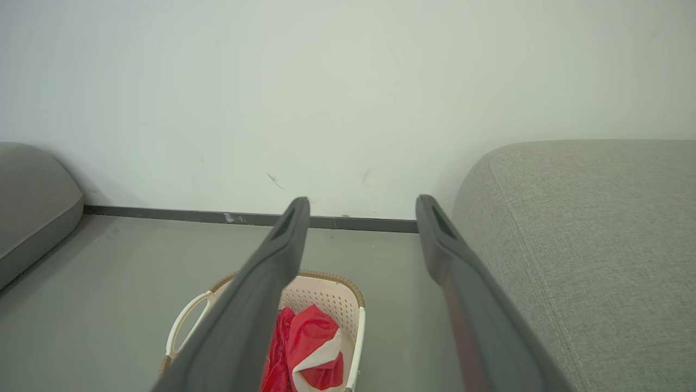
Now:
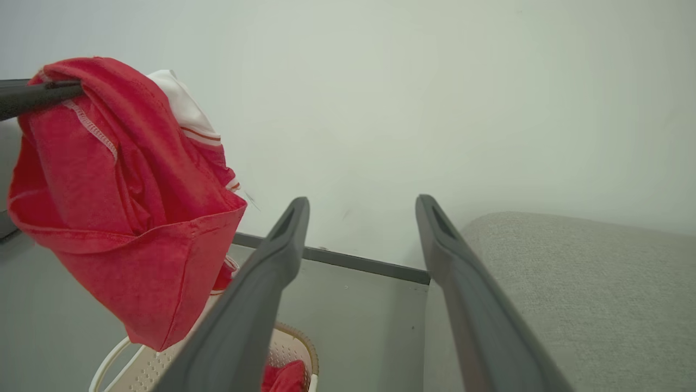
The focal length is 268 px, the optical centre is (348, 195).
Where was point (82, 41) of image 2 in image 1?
[96, 51]
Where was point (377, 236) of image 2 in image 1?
[395, 195]
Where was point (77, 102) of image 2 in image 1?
moved
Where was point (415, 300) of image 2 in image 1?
hidden
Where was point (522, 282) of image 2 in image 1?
[535, 190]
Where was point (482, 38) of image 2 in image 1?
out of view
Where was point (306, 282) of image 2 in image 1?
[335, 248]
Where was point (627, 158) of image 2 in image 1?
[619, 80]
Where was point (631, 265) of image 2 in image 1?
[630, 163]
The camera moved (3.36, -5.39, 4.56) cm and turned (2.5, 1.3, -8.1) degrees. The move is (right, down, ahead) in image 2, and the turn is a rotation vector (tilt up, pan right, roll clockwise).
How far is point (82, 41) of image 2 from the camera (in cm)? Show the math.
Match in image 1: (96, 51)
Lens distortion: too large to triangulate
Depth by eye ≈ 56.1 cm
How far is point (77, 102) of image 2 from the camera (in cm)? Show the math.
Match in image 1: it moved, so can't triangulate
Depth by eye ≈ 19.5 cm
